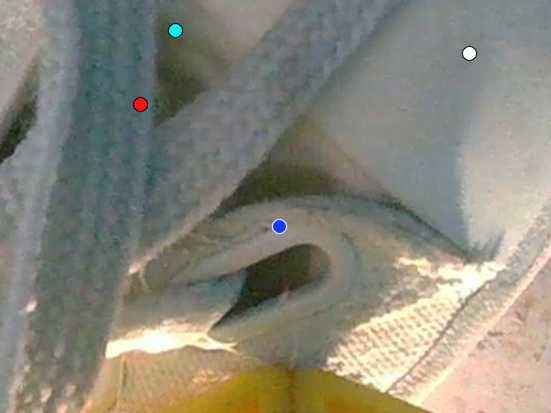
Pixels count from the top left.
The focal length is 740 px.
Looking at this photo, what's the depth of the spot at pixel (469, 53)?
Looks like 8 cm.
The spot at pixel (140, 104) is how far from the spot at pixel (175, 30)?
The distance is about 1 cm.
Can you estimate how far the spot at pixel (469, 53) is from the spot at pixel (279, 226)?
It's about 3 cm.
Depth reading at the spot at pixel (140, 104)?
Looks like 7 cm.
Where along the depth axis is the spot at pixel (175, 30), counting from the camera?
Around 8 cm.
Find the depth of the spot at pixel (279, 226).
Roughly 8 cm.
